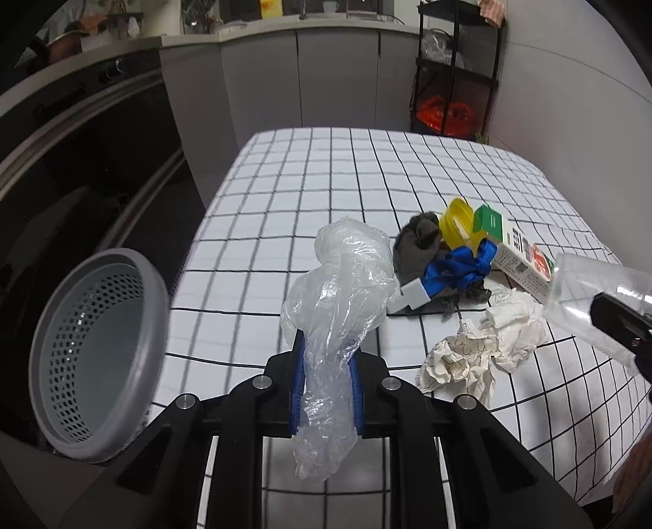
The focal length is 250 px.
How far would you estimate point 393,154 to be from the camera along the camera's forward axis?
39.7cm

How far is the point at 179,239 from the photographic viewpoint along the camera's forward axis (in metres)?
0.70

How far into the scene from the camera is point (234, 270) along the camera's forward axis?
0.24m

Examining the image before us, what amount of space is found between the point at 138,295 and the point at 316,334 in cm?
33.1

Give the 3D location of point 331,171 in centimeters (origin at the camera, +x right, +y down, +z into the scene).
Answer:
(0.9, -15.3, 35.8)

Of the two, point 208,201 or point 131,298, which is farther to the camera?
point 208,201

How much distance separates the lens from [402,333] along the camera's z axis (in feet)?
0.63

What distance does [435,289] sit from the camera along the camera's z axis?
184 millimetres

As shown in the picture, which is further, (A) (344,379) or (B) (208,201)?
(B) (208,201)

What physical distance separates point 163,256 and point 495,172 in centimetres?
84.7

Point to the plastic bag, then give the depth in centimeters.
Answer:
(342,293), 11.3 centimeters

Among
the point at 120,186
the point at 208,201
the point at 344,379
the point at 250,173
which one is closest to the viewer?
the point at 344,379

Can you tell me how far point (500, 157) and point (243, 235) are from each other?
56.5cm

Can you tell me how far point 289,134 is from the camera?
18.08 inches

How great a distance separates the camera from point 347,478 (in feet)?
0.40

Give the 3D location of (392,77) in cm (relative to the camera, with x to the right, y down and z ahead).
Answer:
(30.1, -88.9, 85.7)

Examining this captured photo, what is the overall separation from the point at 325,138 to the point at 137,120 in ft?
1.62

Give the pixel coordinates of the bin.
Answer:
(94, 354)

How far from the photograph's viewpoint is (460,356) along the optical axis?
0.14m
